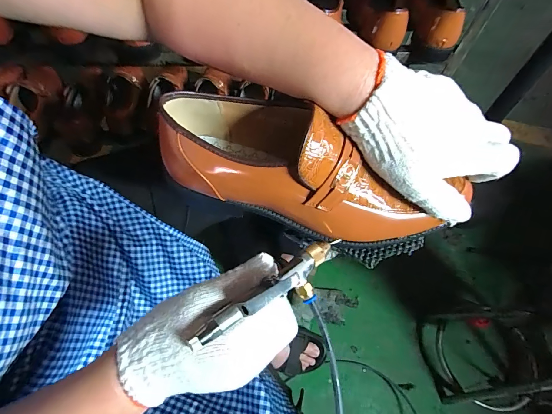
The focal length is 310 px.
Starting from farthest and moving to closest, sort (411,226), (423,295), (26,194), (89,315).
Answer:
(423,295) > (89,315) > (411,226) > (26,194)

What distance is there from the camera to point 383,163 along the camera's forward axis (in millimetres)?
231

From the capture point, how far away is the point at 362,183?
250 millimetres

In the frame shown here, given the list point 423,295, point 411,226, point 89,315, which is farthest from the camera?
point 423,295

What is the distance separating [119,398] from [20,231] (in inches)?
5.37

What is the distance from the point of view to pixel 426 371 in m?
0.859

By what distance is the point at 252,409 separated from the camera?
0.391m

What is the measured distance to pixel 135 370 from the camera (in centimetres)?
21.6

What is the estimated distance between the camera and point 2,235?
0.210 m

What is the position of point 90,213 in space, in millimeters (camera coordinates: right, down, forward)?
(-254, 9, 431)

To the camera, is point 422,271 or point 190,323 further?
point 422,271

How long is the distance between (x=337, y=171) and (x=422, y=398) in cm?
85.3

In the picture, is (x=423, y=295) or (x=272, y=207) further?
(x=423, y=295)

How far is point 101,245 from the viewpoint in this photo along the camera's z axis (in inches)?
16.69

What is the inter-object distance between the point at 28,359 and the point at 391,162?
1.307 ft

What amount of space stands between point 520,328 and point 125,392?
3.345 feet

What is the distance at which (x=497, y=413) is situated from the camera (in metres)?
0.804

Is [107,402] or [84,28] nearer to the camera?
[107,402]

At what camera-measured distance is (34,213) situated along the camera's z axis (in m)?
0.235

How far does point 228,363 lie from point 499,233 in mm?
1254

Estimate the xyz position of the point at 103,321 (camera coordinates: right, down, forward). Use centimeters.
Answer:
(-22.1, 14.6, 40.1)

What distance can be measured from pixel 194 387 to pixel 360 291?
2.593 ft

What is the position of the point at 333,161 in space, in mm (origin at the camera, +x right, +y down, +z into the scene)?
(42, -33, 230)
